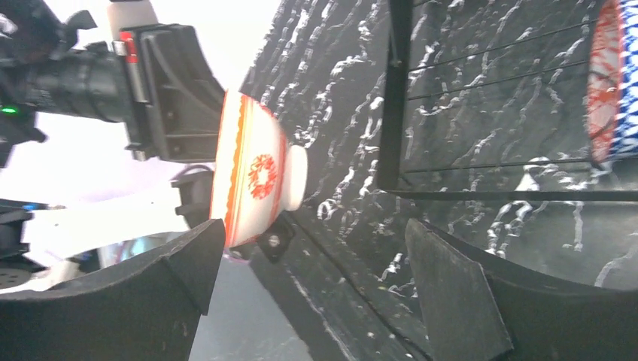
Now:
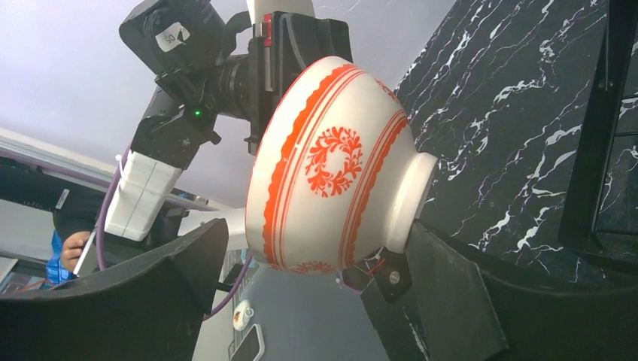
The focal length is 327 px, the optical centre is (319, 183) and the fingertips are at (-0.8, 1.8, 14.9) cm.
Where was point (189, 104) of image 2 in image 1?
[12, 102]
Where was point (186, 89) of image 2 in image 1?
[6, 84]
